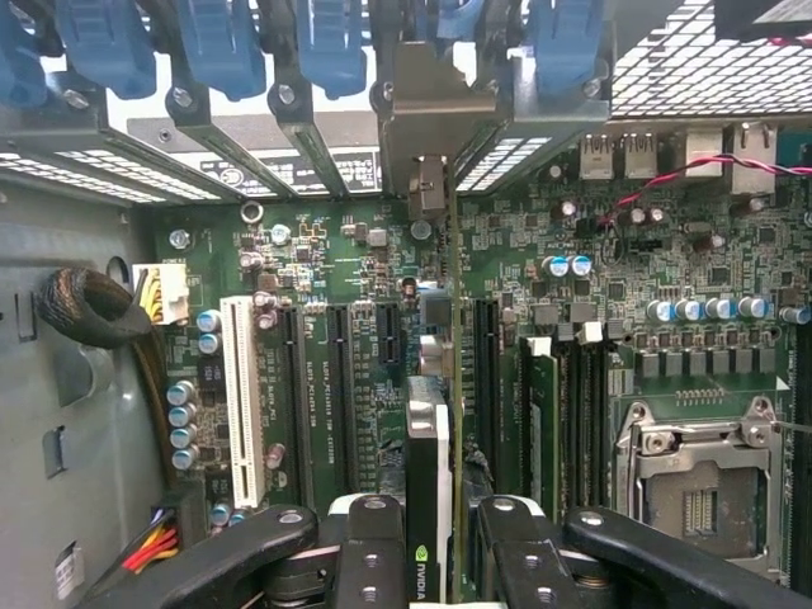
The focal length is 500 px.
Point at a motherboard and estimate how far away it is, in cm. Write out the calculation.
Pixel: (627, 348)
Edge pixels: (168, 361), (793, 380)
Size in the image = √((793 − 168)² + (380 − 361)²) = 625 px
True size ≈ 27.3 cm
Depth = focal length × true size ÷ size in the image = 500 × 27.3 ÷ 625 = 21.8 cm
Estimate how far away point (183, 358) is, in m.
0.209
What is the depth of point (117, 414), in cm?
18.6
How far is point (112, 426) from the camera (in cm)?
18.2
